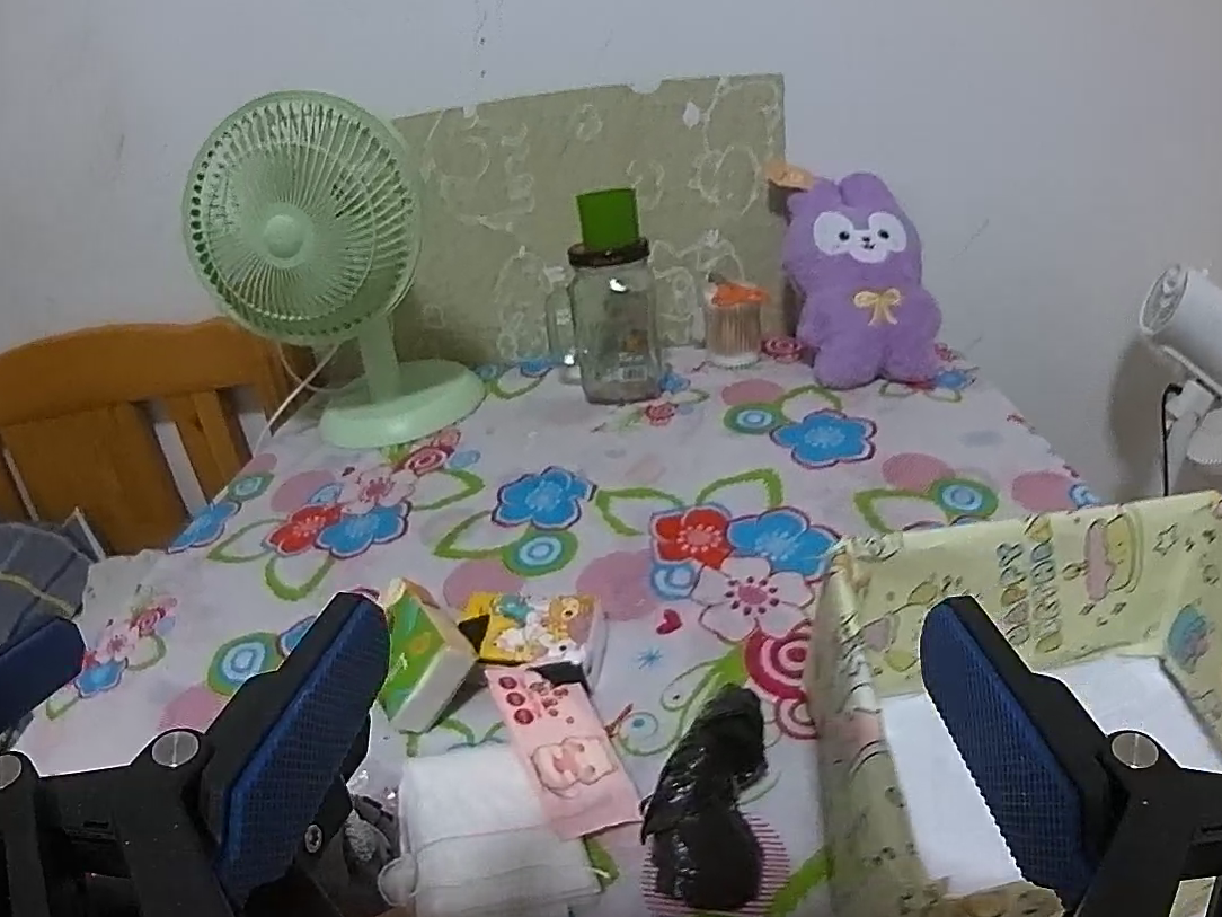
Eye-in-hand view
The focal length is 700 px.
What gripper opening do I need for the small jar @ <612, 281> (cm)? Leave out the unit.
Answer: 7.4
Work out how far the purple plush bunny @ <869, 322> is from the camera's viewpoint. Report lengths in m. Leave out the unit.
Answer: 0.582
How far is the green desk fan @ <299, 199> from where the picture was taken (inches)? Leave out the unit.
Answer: 17.9
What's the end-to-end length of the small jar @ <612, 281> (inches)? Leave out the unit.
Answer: 5.3
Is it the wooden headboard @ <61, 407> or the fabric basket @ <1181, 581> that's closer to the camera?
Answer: fabric basket
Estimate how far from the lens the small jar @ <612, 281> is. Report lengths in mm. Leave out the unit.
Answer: 577
